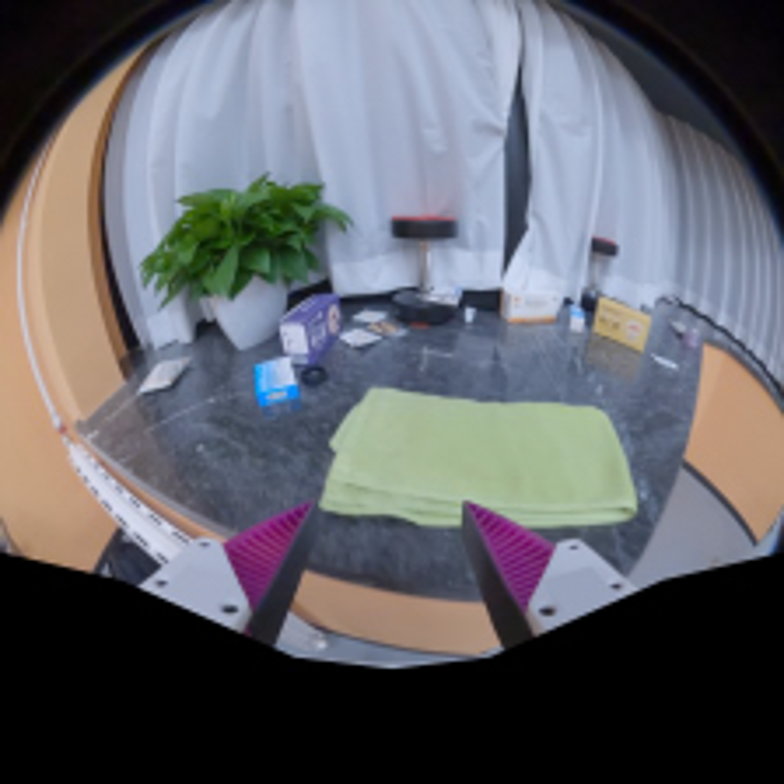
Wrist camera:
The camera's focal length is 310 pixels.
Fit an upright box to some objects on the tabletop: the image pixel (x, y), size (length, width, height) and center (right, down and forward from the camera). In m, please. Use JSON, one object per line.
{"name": "green folded towel", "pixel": [411, 456], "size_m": [0.390, 0.202, 0.029], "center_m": [0.122, 0.080, 0.368]}

